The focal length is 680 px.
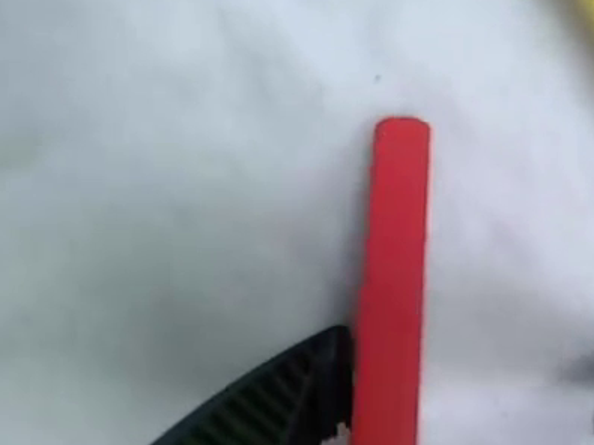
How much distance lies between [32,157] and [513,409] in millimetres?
93

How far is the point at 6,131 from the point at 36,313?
0.034 meters

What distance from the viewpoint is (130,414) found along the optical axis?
135 mm

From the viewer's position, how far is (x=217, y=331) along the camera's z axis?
4.86 inches

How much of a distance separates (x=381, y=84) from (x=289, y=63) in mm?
14

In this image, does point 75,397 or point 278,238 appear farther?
point 75,397

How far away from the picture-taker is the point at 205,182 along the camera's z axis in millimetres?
112

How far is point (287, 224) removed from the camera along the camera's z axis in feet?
0.368

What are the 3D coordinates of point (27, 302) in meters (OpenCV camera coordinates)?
(-0.048, 0.015, 0.128)

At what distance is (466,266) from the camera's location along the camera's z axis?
11.0cm

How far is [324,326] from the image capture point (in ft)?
0.391

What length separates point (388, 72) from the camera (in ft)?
0.325

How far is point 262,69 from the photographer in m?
0.102

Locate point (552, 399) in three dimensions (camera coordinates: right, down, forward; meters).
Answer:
(0.045, 0.031, 0.117)

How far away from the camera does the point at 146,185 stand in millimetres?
114

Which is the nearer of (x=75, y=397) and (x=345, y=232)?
(x=345, y=232)

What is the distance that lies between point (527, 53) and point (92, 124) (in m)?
0.067

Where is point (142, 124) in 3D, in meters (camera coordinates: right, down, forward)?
(-0.024, -0.015, 0.110)

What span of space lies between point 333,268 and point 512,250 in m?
0.030

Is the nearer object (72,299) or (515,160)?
(515,160)
